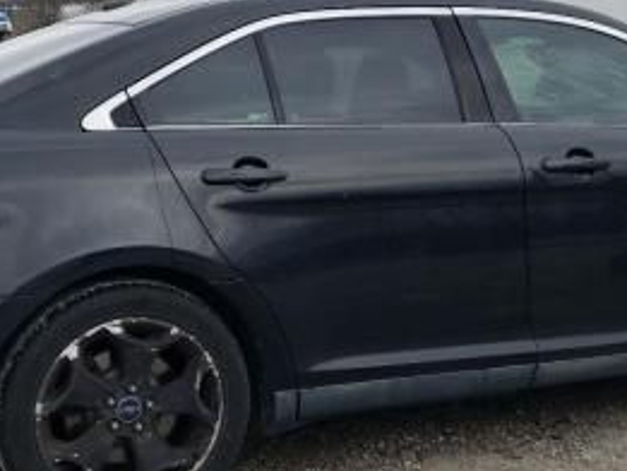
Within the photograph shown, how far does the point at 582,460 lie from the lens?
14.3ft

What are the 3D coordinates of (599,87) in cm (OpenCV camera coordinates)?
(102, -53, 457)

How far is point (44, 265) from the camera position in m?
3.57

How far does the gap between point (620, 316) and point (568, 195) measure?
49 centimetres

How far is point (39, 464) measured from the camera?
11.9ft

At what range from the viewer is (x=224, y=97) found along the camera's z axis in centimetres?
397

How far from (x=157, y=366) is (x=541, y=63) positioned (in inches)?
69.5

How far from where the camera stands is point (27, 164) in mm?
3629

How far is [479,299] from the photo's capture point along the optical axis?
4199mm

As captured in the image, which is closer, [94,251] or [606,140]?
[94,251]

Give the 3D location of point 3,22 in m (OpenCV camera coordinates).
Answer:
(-15.52, -10.64, 64.79)

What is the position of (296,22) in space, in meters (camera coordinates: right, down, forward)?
(-0.05, -0.68, 4.14)

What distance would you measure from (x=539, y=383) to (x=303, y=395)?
2.89 feet

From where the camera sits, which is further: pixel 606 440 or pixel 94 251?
pixel 606 440

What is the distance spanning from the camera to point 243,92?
4.00 metres

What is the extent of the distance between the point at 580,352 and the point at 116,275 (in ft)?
5.47

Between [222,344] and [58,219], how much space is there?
62 centimetres

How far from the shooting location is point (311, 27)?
416cm

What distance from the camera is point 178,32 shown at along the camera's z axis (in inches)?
157

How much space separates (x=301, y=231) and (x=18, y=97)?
0.93 m

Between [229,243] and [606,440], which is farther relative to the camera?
[606,440]
